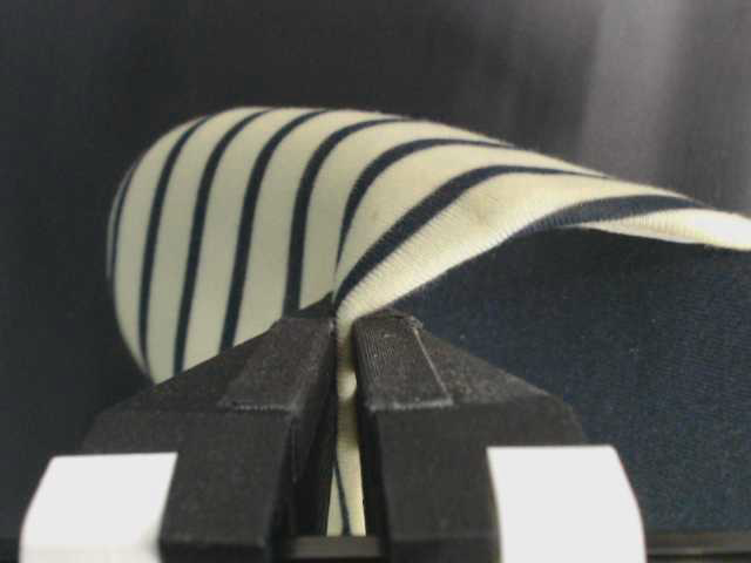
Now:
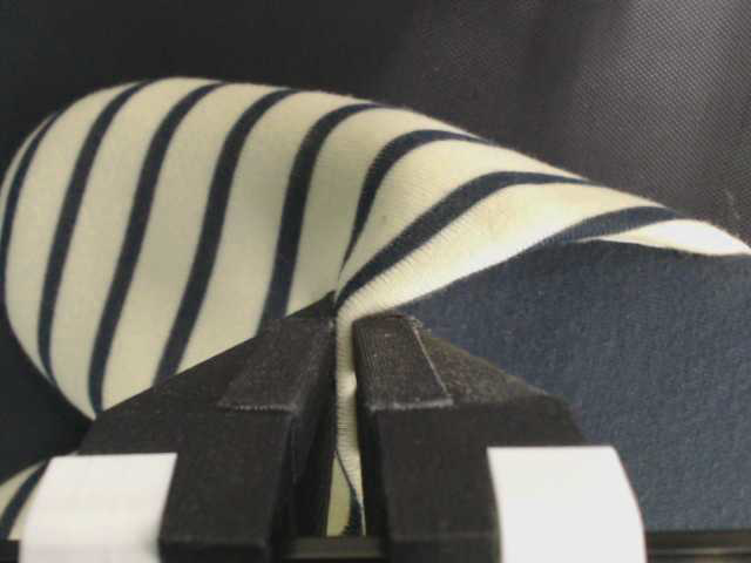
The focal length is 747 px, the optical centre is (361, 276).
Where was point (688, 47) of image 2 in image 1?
[637, 152]
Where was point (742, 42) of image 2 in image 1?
[678, 147]
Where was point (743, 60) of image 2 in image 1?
[680, 160]
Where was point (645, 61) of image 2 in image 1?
[606, 163]
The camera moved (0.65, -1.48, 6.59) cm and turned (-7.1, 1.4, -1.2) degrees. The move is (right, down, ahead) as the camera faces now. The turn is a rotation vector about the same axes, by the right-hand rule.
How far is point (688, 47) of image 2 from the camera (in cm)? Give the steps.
In image 1: (637, 152)
Lens distortion: small
With the camera's turn undone = (637, 152) rotated by (7.1, -1.4, 1.2) degrees = (627, 62)
Parallax in x = 627 − 688 = -61 px
Pixels from centre = 627 − 361 = 266 px
Depth = (focal length × move right − pixels from centre × move ahead) / parallax = (747 × 0.65 − 266 × 6.59) / (-61) = (485.55 − 1752.94) / (-61) = -1267.39 / (-61) = 20.8 cm
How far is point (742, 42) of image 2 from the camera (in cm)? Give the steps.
In image 1: (678, 147)
Lens distortion: small
With the camera's turn undone = (678, 147) rotated by (7.1, -1.4, 1.2) degrees = (669, 58)
Parallax in x = 669 − 742 = -73 px
Pixels from centre = 669 − 361 = 308 px
Depth = (focal length × move right − pixels from centre × move ahead) / parallax = (747 × 0.65 − 308 × 6.59) / (-73) = (485.55 − 2029.72) / (-73) = -1544.17 / (-73) = 21.2 cm
